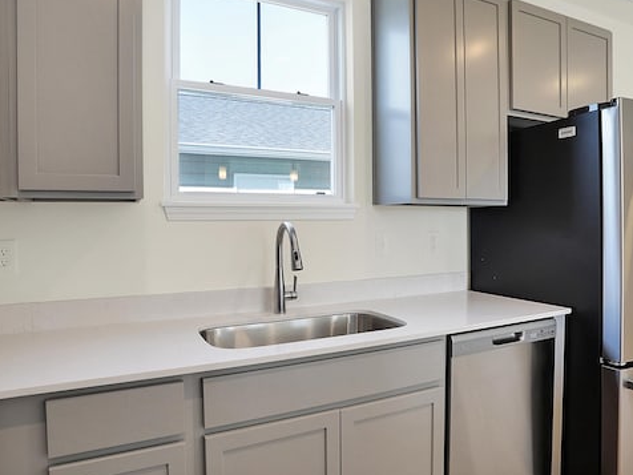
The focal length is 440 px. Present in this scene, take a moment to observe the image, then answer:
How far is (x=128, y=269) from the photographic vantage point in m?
1.80

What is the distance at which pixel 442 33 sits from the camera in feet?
6.80

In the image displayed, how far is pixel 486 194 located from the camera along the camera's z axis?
2.20 m

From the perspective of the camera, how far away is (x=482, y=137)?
2185mm

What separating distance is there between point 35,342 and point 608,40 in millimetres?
3257

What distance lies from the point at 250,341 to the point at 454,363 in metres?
0.81

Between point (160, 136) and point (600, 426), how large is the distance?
2243 mm

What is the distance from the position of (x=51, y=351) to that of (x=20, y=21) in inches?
39.9

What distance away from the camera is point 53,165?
4.58 feet

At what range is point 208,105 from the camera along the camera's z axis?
6.63 ft

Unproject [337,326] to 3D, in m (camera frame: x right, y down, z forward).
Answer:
(0.09, 0.41, 2.03)

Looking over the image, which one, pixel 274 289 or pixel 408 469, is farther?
pixel 274 289

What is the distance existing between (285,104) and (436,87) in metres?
0.72

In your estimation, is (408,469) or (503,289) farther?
(503,289)

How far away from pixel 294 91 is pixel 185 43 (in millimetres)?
553

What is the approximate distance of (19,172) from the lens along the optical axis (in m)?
1.35

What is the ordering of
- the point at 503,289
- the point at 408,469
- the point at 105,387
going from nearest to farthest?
the point at 105,387, the point at 408,469, the point at 503,289

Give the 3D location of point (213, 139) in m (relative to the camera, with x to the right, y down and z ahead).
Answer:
(-0.47, -0.45, 2.03)

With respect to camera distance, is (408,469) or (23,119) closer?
(23,119)

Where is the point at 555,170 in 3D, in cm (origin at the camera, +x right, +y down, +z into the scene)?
(113, -32, 212)

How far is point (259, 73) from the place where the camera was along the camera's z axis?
2.15 metres

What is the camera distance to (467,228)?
265 centimetres

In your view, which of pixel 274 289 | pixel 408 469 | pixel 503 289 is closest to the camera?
pixel 408 469
